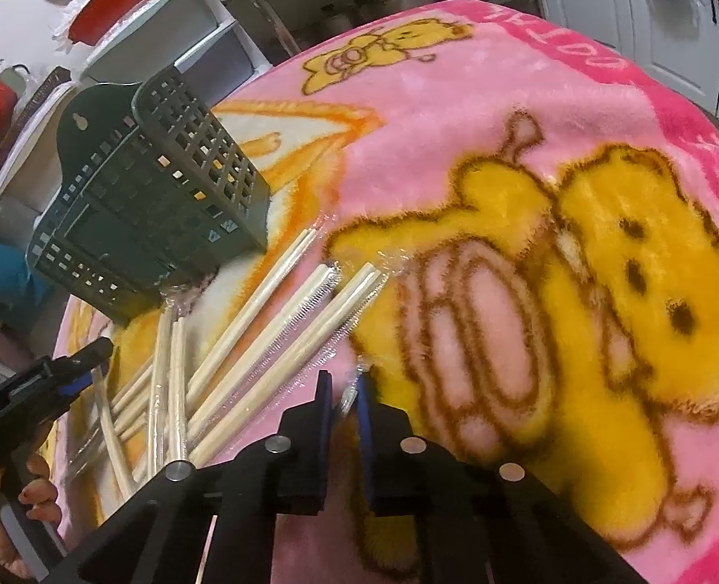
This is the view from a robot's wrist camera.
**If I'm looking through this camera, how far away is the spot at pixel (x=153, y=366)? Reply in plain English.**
From where the picture was taken, the spot at pixel (x=153, y=366) is about 16.7 centimeters away.

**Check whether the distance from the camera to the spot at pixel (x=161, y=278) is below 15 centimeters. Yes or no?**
No

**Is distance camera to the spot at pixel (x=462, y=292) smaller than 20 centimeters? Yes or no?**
Yes

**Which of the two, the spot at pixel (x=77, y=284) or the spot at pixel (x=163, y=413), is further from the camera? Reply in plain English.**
Depth comparison of the spot at pixel (x=77, y=284) and the spot at pixel (x=163, y=413): the farther is the spot at pixel (x=77, y=284).

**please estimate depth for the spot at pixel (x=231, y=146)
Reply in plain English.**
From the lens, the spot at pixel (x=231, y=146) is about 18.5 centimeters away.

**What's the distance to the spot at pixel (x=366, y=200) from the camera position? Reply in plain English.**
The z-distance from the camera to the spot at pixel (x=366, y=200) is 17.2 centimeters.

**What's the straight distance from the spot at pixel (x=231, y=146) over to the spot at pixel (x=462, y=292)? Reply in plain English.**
The vector from the spot at pixel (x=231, y=146) to the spot at pixel (x=462, y=292) has a length of 16.8 centimeters.

